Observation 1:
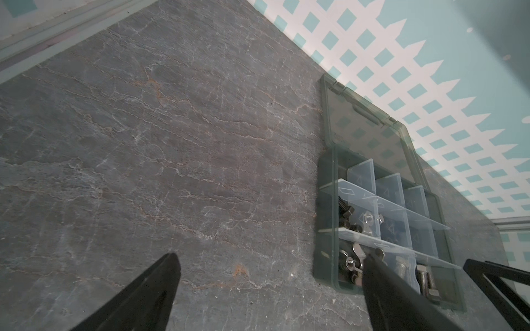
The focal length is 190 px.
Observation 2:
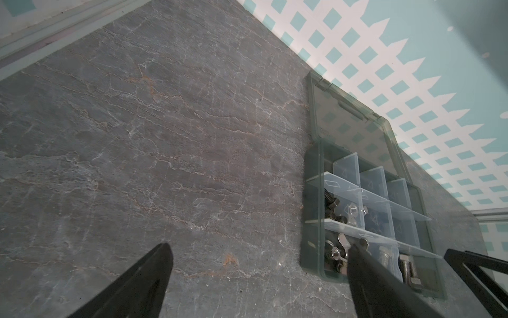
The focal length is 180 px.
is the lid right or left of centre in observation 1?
right

